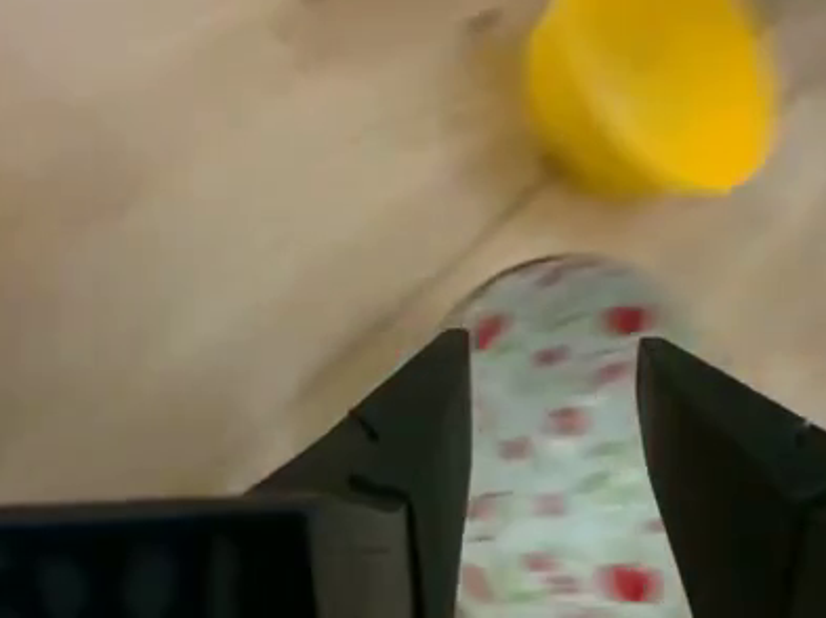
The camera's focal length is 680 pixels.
In the gripper frame, what is the left/right and up/down move toward the yellow bowl at pixel (648, 64)?
1) left: 5.5 centimeters, up: 2.8 centimeters
2) right: 5.5 centimeters, up: 2.8 centimeters
3) left: 5.5 centimeters, down: 2.8 centimeters
4) right: 5.5 centimeters, down: 2.8 centimeters
Answer: 2)
what is distance of the yellow bowl at pixel (648, 64) to the camera
1) 246.4 centimeters
2) 61.6 centimeters
3) 123.2 centimeters
4) 30.8 centimeters
Answer: 4)
